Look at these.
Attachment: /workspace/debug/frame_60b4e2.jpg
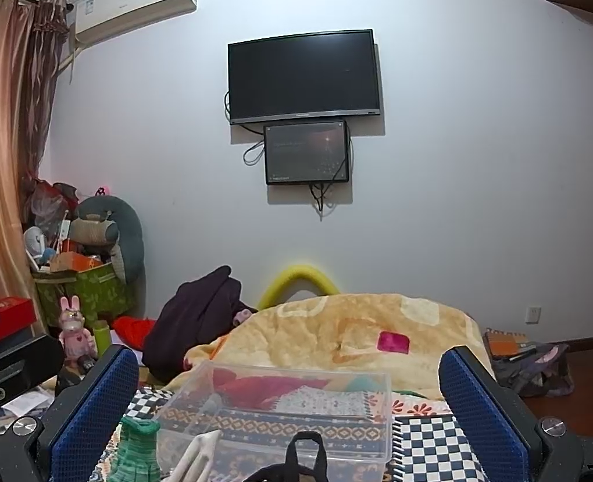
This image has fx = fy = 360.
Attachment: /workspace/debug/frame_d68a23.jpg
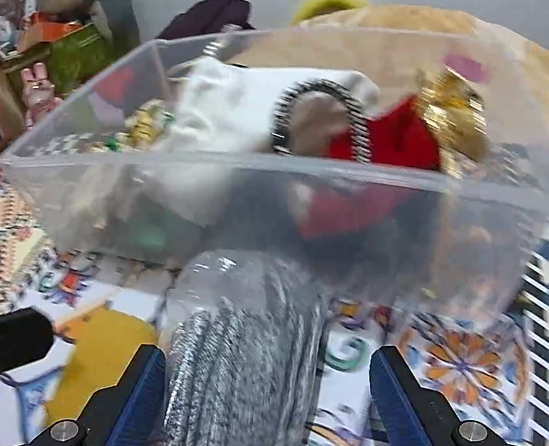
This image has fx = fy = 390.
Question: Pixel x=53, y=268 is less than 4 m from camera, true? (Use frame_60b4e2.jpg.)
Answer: yes

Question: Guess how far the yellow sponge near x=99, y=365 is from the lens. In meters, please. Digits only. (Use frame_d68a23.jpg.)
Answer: 0.12

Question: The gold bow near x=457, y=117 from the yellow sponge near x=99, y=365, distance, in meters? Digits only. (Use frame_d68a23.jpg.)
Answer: 0.16

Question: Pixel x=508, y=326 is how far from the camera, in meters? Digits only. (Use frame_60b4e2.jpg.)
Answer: 1.67

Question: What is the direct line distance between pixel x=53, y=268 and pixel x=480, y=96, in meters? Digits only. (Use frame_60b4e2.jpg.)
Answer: 2.28

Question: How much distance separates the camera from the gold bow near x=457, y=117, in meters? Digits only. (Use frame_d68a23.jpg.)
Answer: 0.13

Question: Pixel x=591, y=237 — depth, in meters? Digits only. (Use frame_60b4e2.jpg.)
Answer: 1.51

